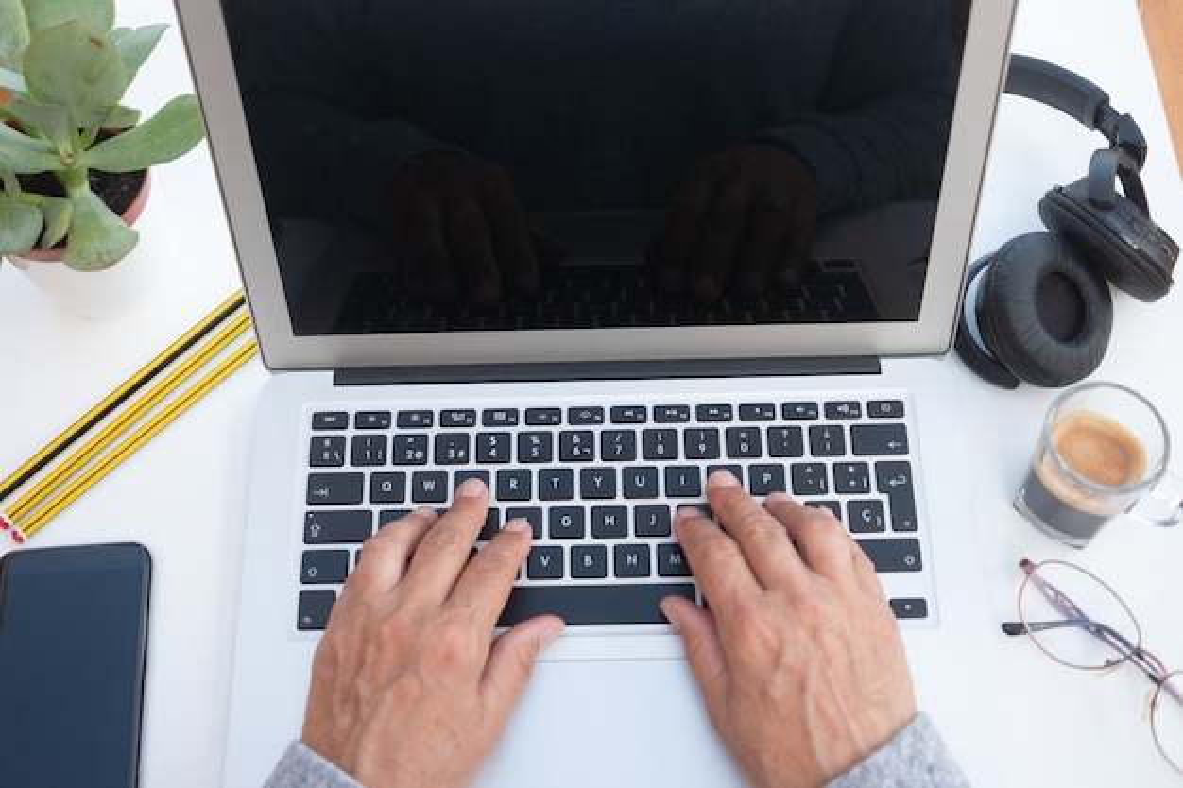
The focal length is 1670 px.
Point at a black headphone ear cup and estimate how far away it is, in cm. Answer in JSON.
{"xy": [1044, 310], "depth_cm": 79.9}
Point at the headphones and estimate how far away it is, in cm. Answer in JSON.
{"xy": [1072, 259], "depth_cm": 80.0}
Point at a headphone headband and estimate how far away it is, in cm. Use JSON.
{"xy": [1076, 102], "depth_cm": 83.7}
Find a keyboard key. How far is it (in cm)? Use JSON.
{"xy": [594, 603], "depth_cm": 74.2}
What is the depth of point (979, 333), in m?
0.802
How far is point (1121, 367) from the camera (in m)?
0.806
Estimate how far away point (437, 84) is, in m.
0.692
